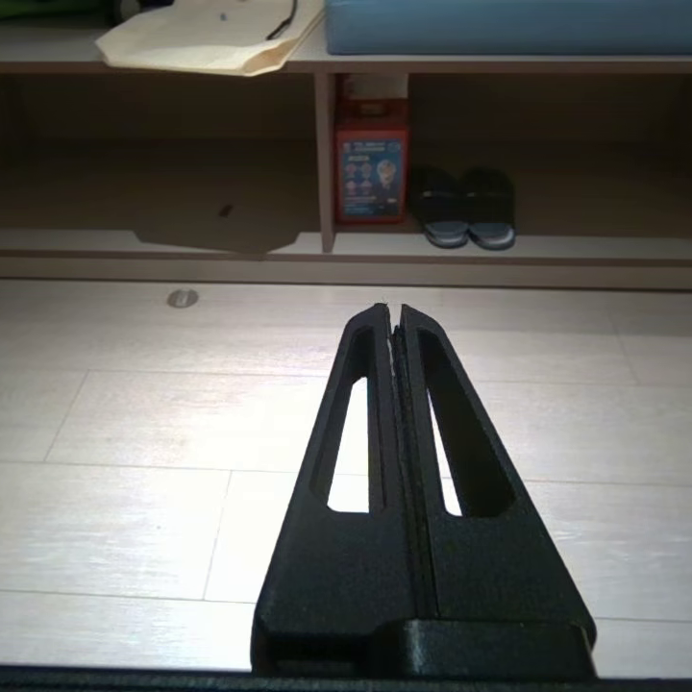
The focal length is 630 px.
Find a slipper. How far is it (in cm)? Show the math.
Location: (435, 195)
Opposite edges: (409, 207), (463, 207)
Apparent size = 463 - 409 = 54 px
Real size ≈ 10.5 cm
Depth = focal length × real size / apparent size = 630 × 10.5 / 54 = 122.5 cm
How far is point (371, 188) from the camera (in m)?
1.199
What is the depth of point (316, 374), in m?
1.042
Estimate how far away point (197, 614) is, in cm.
75.7
